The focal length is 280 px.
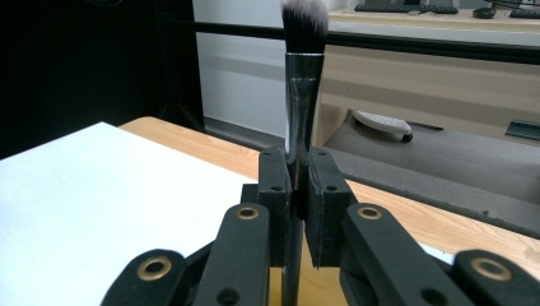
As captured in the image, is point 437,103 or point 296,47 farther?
point 437,103

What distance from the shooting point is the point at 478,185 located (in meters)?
1.363

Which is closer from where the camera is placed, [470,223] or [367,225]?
[367,225]

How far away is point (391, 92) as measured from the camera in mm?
1242

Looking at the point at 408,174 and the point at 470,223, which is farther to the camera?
the point at 408,174

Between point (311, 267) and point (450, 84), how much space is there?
119.7 centimetres

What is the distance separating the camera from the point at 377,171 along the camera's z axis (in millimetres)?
1474

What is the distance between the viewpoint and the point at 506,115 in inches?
41.32

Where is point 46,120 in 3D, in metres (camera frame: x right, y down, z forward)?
(-0.937, -0.135, 1.154)

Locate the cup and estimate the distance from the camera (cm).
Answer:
[312, 281], 19.7 cm

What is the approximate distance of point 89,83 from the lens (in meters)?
1.256

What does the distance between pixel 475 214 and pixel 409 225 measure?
44.89 inches

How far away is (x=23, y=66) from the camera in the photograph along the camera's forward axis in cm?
104.9

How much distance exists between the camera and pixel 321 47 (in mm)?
78

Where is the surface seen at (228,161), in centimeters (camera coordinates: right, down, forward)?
(-6.9, 1.4, 46.7)

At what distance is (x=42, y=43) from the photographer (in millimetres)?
1082

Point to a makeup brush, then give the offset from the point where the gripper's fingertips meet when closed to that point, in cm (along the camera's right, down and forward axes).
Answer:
(302, 96), offset (0.1, -2.3, -3.1)

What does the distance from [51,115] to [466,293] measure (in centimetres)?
148.5

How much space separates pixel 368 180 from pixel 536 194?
768 mm
